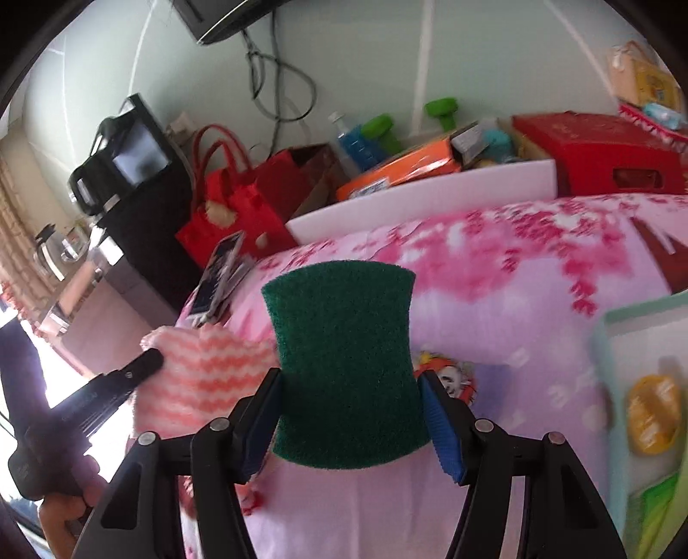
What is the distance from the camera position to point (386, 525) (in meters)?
0.111

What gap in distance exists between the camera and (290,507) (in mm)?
139

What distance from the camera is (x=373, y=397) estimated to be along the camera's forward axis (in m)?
0.101

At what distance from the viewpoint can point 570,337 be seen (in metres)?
0.135

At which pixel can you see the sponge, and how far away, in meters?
[342, 357], 0.103 meters

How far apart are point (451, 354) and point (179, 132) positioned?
2.897ft

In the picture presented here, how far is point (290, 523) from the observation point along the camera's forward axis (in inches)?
5.12

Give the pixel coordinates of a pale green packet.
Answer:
(653, 510)

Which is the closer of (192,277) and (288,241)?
(288,241)

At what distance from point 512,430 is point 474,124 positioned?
442 mm

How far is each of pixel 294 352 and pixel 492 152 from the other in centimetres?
48.6

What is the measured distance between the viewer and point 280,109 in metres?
0.509

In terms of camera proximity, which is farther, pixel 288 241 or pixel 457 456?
pixel 288 241

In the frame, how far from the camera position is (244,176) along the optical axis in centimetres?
40.9

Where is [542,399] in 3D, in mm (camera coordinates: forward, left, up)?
(122, -118, -59)

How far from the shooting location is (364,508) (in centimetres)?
12.4

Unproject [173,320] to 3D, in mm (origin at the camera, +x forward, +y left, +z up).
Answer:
(571, 447, -42)

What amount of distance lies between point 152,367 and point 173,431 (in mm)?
55

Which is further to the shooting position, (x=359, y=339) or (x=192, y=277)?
(x=192, y=277)
